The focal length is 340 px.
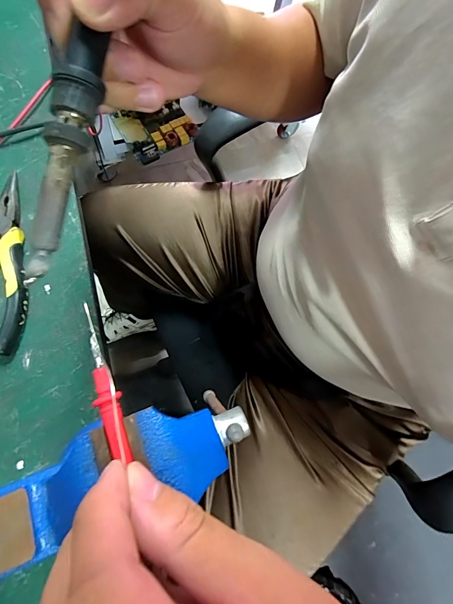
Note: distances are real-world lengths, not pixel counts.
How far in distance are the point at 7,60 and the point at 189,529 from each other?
43.9 centimetres

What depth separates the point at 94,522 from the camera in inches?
4.12

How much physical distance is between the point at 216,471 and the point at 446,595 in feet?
3.520

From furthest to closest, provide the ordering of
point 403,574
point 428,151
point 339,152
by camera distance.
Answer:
point 403,574
point 339,152
point 428,151

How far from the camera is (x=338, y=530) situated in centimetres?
45.3

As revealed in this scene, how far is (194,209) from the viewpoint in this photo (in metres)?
0.496

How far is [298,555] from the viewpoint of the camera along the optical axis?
1.378ft

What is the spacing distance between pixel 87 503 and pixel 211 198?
1.518 ft

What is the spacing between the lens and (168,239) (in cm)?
50.1

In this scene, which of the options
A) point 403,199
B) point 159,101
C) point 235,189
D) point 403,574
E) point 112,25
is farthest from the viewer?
point 403,574

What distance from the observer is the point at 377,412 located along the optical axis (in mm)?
468

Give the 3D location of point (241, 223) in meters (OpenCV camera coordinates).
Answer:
(0.019, -0.130, 0.513)

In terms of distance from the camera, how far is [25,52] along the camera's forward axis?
1.012 ft

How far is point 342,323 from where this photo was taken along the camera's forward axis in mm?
321

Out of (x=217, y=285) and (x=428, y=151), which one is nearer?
(x=428, y=151)

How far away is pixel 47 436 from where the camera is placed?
0.776ft

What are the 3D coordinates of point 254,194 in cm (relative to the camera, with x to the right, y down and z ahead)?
(4.1, -18.2, 52.9)

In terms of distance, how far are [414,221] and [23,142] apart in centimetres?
33.6

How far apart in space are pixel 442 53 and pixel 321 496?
44.9cm

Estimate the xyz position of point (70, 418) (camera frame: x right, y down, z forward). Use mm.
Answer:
(-111, 76, 241)

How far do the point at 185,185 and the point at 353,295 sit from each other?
35.5 centimetres

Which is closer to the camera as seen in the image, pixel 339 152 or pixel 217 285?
pixel 339 152

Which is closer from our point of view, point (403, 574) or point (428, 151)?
point (428, 151)
